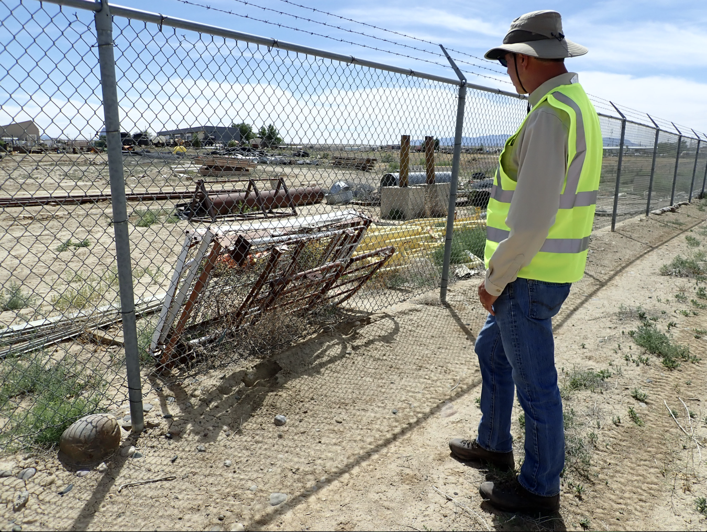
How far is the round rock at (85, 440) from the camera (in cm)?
272.5
